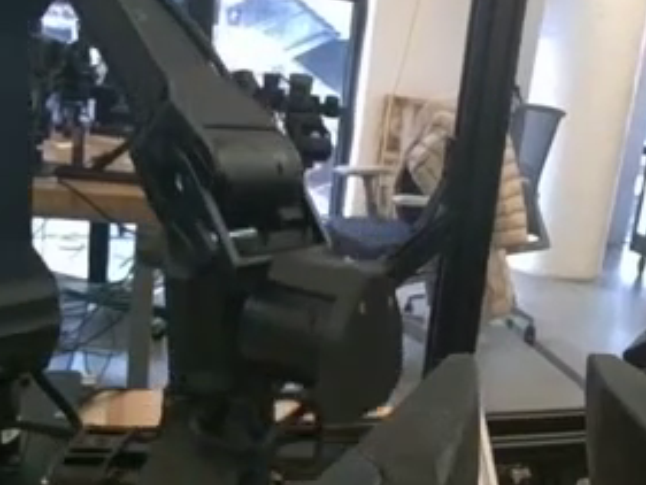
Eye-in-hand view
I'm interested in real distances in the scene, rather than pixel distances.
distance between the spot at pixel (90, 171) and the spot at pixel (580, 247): 348.8cm
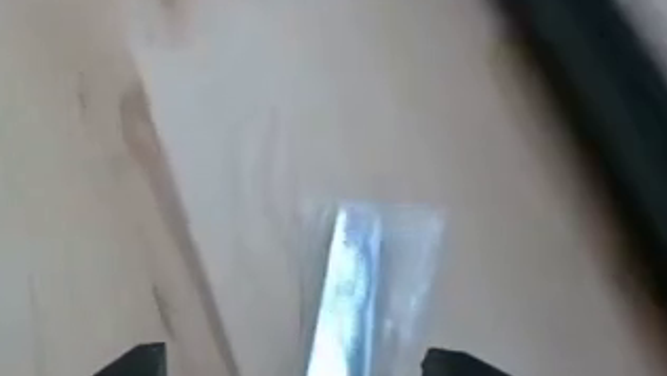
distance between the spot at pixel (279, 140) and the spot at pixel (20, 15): 9.0cm
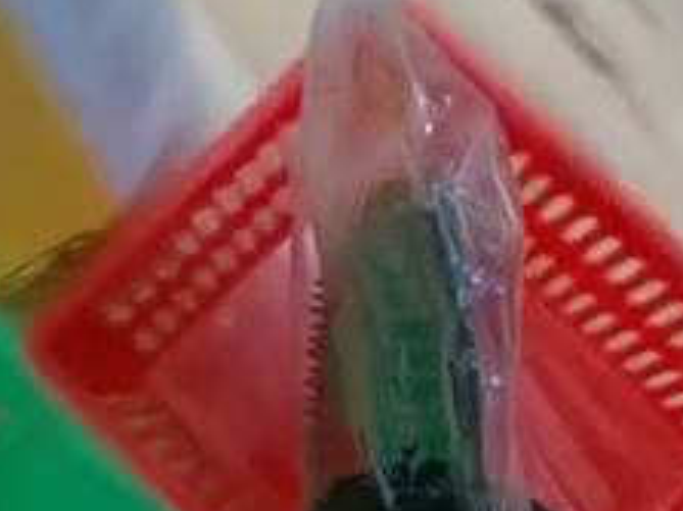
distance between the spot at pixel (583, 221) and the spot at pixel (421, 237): 13.9cm
